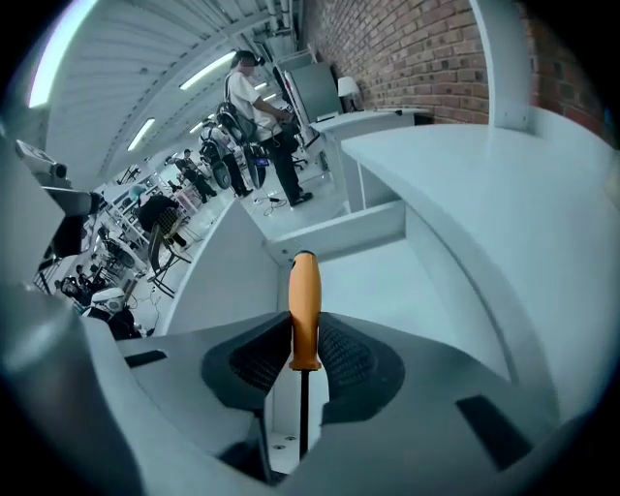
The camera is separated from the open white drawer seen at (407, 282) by 217mm.
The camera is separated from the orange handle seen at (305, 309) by 109mm.
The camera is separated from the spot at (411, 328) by 171mm.
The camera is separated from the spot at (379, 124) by 556mm.
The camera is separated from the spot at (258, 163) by 1064mm.
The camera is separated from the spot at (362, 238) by 282mm.
